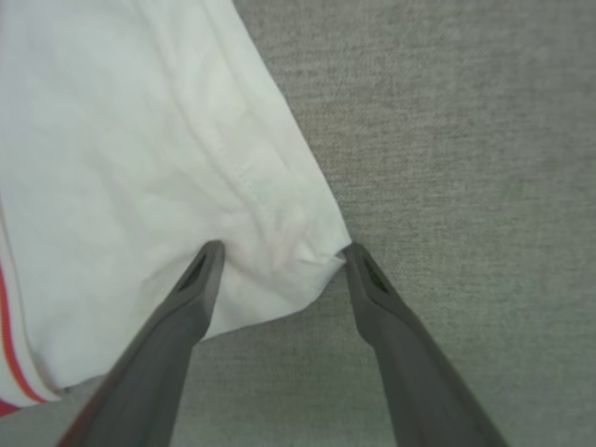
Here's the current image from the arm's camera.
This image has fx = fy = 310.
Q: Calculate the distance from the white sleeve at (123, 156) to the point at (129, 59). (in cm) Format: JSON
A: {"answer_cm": 2.7}
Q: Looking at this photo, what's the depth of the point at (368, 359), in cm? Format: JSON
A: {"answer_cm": 10.3}
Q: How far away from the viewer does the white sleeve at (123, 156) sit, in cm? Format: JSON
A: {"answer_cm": 8.6}
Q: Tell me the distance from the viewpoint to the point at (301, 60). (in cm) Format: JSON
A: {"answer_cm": 8.3}
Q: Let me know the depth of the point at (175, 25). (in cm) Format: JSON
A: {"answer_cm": 7.6}
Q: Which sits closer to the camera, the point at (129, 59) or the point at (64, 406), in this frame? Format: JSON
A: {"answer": "point at (129, 59)"}
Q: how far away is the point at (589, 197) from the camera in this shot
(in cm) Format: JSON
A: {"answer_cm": 8.9}
